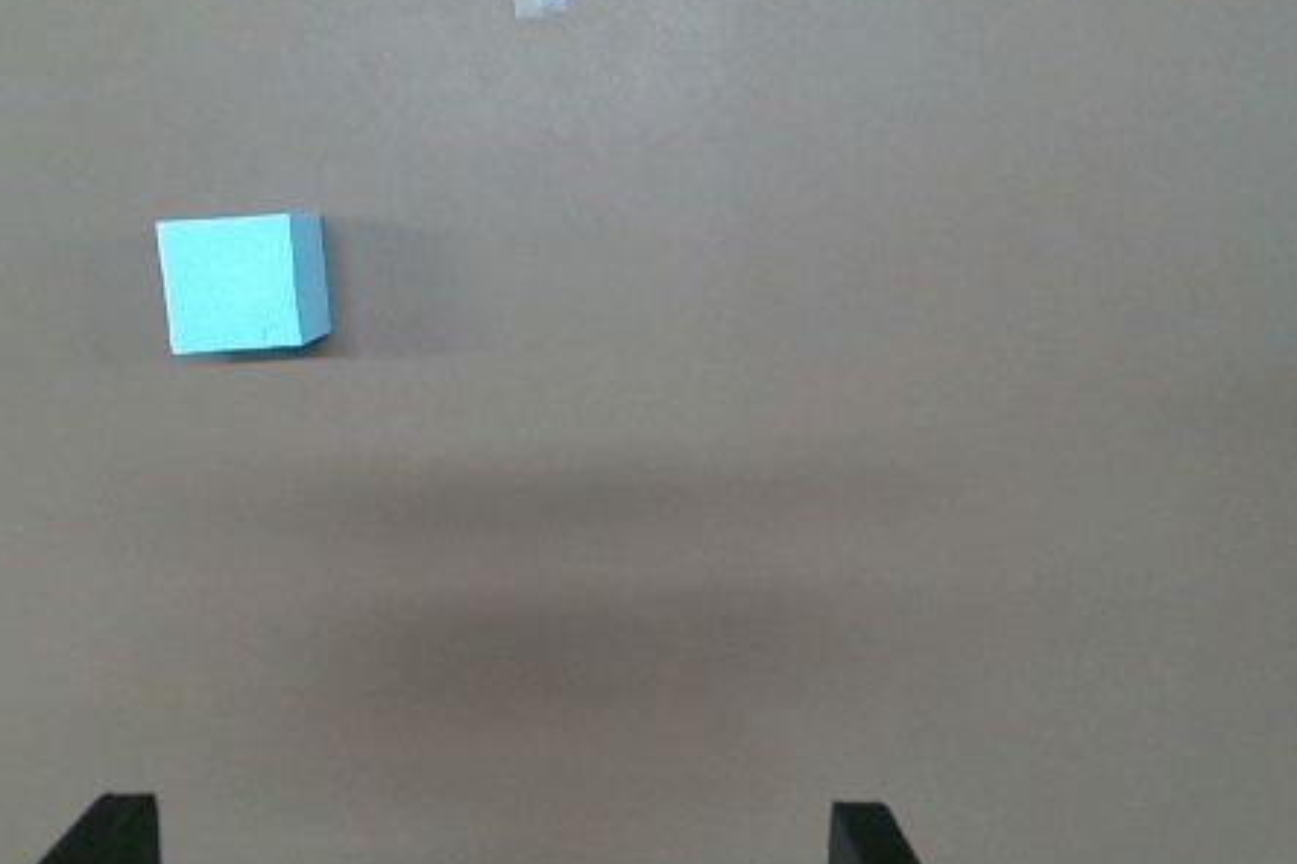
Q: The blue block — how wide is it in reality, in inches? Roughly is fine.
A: 3
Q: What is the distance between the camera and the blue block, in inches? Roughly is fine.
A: 20
